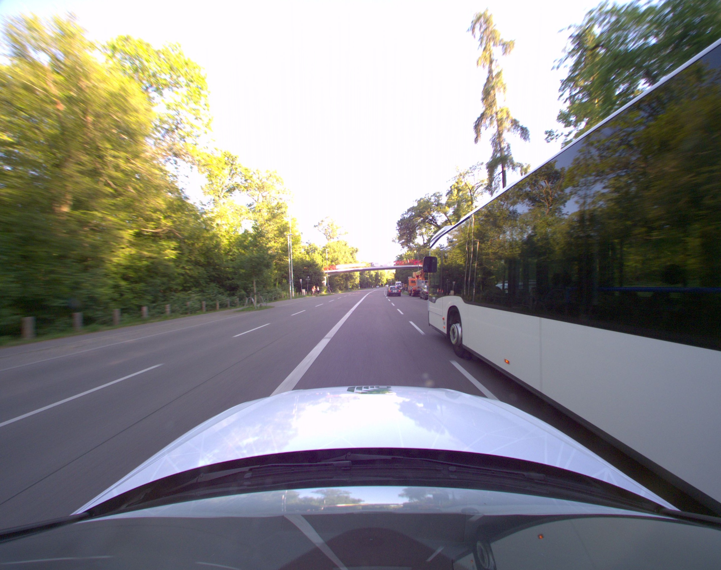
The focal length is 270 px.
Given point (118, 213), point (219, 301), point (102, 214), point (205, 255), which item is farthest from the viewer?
point (205, 255)

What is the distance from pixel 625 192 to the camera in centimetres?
353

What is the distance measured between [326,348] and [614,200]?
237 inches

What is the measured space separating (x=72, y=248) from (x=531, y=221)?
657 inches

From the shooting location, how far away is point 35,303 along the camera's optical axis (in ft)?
37.2

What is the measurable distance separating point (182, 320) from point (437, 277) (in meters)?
13.8

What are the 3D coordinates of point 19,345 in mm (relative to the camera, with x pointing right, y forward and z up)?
(-11404, 8885, -2006)

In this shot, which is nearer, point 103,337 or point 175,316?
point 103,337

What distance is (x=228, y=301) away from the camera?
22.3m

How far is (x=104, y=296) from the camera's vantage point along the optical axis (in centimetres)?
1270

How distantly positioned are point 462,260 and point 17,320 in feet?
47.7

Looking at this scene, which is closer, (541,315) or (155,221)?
(541,315)

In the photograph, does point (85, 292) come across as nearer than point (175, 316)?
Yes

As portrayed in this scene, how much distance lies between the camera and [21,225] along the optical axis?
10110mm

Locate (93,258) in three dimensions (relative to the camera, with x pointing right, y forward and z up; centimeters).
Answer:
(-1417, 1402, 129)

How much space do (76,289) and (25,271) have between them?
5.76 feet

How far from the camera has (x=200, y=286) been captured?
2168 cm

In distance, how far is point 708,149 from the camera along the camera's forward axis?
242 cm

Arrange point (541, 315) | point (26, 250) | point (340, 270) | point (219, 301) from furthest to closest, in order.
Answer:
point (340, 270), point (219, 301), point (26, 250), point (541, 315)

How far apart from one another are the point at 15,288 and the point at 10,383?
26.0 ft

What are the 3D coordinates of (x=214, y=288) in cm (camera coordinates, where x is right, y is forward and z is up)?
(-1371, 2454, -46)

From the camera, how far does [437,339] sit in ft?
24.6

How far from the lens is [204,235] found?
67.5ft
